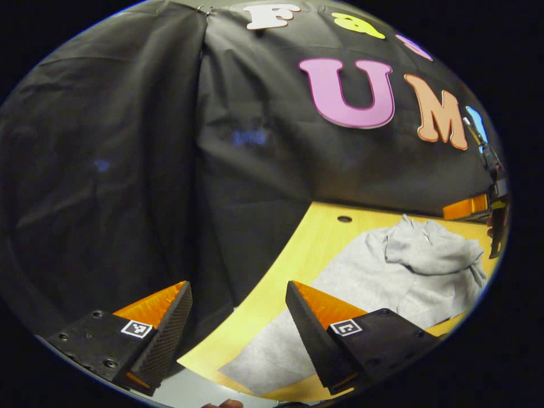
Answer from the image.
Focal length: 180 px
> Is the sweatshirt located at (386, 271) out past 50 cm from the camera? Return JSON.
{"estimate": false}
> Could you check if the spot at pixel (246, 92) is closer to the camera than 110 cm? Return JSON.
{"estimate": true}
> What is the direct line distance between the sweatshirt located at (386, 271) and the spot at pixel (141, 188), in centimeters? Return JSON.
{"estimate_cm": 57.0}
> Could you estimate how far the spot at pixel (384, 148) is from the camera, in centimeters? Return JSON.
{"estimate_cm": 51.4}
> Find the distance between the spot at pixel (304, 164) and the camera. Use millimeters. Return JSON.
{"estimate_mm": 635}
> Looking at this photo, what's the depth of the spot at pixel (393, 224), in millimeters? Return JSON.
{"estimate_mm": 514}
